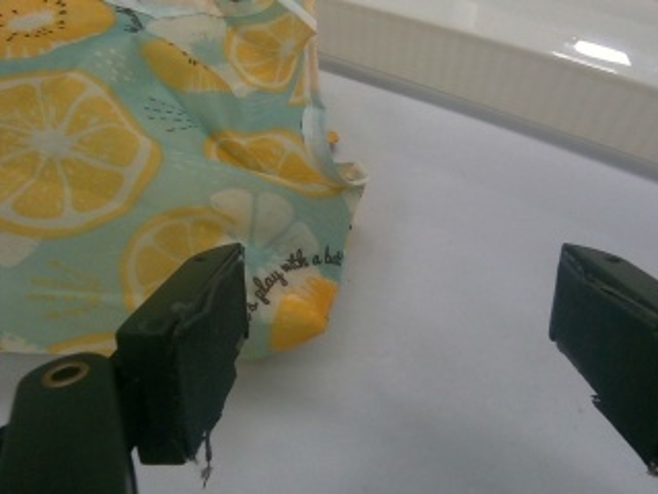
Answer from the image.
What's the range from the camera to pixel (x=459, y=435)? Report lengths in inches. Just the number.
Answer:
5.5
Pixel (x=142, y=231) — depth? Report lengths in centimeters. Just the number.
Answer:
12.2
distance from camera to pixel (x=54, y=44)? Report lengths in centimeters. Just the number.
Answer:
13.7
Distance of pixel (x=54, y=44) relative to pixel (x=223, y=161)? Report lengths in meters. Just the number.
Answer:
0.059
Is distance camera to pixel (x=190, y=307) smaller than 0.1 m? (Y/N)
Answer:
Y
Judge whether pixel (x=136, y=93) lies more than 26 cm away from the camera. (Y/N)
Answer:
N
